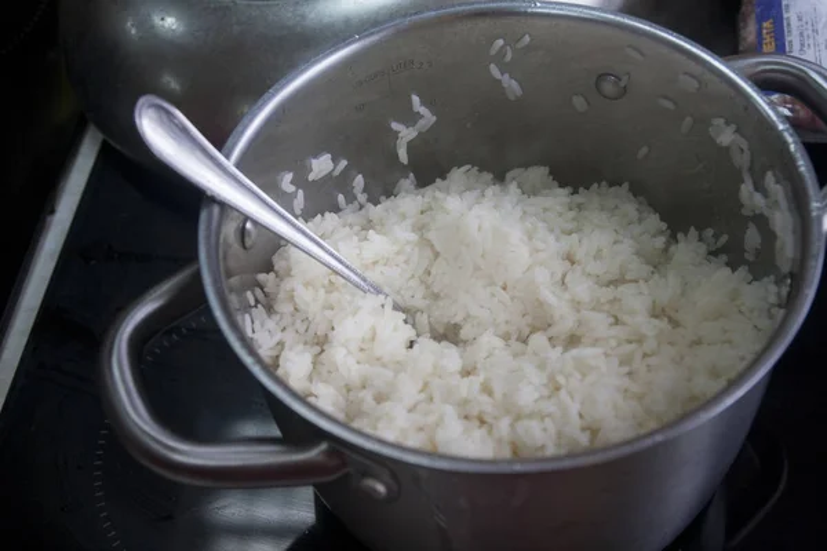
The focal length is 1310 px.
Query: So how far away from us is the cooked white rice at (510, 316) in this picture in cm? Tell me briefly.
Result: Looks like 54.3 centimeters.
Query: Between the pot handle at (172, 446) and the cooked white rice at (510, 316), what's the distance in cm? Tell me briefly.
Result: About 16.4 centimeters, straight-line.
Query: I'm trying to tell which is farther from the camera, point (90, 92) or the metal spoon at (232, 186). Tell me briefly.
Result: Probably point (90, 92).
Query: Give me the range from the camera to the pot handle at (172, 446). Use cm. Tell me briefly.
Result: Estimated at 43.9 centimeters.
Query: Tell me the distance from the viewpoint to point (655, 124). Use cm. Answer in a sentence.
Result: That's 56.2 centimeters.
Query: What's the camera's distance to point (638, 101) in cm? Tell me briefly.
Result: Roughly 55.8 centimeters from the viewpoint.
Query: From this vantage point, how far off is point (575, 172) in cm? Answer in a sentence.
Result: It's about 60.8 centimeters away.
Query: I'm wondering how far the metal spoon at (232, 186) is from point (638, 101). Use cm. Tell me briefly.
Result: Straight line: 18.2 centimeters.
